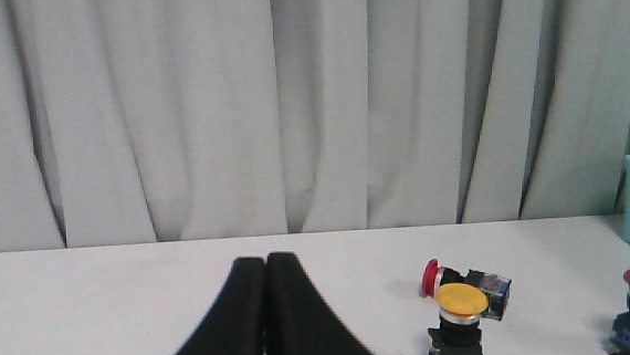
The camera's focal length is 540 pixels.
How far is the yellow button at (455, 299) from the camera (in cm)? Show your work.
Physical size ≈ 3.7 cm
Endpoints: (436, 299), (486, 299)
Apparent size = 486 − 436 = 50 px
Depth = focal length × physical size ÷ apparent size = 540 × 3.7 ÷ 50 = 40.0 cm
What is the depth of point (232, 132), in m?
0.629
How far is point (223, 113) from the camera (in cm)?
61.9
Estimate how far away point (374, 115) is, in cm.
65.5
